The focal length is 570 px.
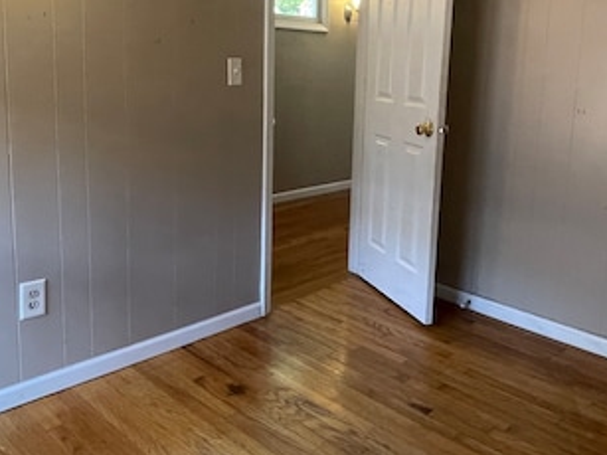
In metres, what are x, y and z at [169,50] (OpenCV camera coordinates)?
(-0.51, -0.69, 2.18)

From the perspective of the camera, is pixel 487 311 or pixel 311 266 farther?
pixel 311 266

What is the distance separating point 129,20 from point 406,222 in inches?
59.0

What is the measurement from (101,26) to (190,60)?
14.6 inches

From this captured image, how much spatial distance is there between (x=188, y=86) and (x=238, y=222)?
25.9 inches

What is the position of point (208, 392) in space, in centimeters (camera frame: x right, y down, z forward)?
(-34, 59, 222)

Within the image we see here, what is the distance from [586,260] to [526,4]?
1.16 m

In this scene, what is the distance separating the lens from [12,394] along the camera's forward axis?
6.94 ft

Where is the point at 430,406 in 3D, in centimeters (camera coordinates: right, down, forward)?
(46, 63, 214)

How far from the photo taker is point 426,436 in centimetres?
198

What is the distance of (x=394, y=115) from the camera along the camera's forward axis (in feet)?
8.87

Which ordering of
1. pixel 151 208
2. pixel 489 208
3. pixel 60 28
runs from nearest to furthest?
pixel 60 28
pixel 151 208
pixel 489 208

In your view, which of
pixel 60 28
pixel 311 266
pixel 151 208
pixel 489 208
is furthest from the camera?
pixel 311 266

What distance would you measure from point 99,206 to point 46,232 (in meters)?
0.20

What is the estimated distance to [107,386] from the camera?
2.26m

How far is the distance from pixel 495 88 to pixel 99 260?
1861mm

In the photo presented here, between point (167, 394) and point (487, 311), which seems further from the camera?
point (487, 311)

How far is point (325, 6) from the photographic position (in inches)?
188

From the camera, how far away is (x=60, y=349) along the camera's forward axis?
220 cm

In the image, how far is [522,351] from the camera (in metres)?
2.53

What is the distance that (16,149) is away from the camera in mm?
1910

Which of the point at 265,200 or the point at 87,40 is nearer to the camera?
the point at 87,40

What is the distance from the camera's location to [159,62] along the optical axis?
2165mm
